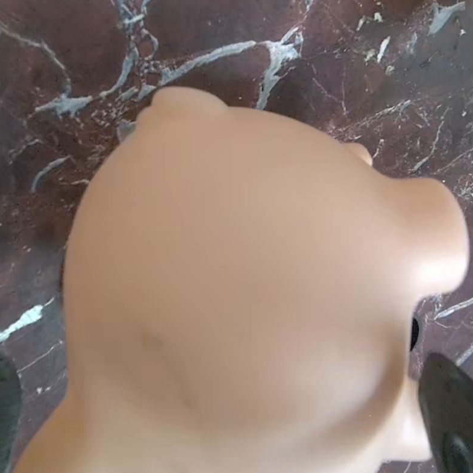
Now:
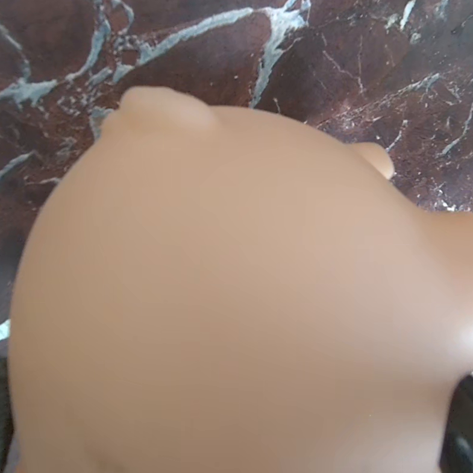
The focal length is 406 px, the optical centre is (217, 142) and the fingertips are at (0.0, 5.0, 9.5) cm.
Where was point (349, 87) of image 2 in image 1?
[335, 109]
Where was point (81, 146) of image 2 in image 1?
[108, 151]
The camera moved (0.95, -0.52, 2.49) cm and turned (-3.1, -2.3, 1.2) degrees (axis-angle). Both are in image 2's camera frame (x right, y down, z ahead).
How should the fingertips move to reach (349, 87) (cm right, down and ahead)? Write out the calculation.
Match in image 1: (335, 109)
Lens distortion: small
Corrected for the turn = (335, 109) rotated by (3.1, 2.3, -1.2) degrees = (353, 84)
Parallax in x = 353 - 349 = 4 px, too small to triangulate
Depth by eye ≈ 16.5 cm
Right of the camera = (x - centre x) * depth / focal length = (349 - 217) * 16.5 / 406 = 5.4 cm
Down from the camera = (y - centre y) * depth / focal length = (87 - 142) * 16.5 / 406 = -2.2 cm
From the fingertips = (right, down, depth) - fingertips = (5.4, -2.2, 16.5) - (0.0, 5.0, 9.5) = (5.4, -7.2, 7.0) cm
Is that point where the fingertips would close? no
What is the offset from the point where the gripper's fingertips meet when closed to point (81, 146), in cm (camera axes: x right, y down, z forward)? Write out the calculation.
Match in image 1: (108, 151)
Lens distortion: small
Corrected for the turn = (108, 151) rotated by (3.1, 2.3, -1.2) degrees = (125, 131)
Parallax in x = 125 - 81 = 44 px
Pixels from centre = 125 - 217 = -92 px
Depth = (focal length * move right - pixels from centre * move ahead) / parallax = (406 * 0.95 - (-92) * 2.49) / 44 = (385.7 - (-229.08)) / 44 = 614.78 / 44 = 14.0 cm
Right of the camera = (x - centre x) * depth / focal length = (81 - 217) * 14.0 / 406 = -4.7 cm
Down from the camera = (y - centre y) * depth / focal length = (146 - 142) * 14.0 / 406 = 0.1 cm
From the fingertips = (right, down, depth) - fingertips = (-4.7, 0.1, 14.0) - (0.0, 5.0, 9.5) = (-4.7, -4.9, 4.5) cm
Is that point where the fingertips would close? no
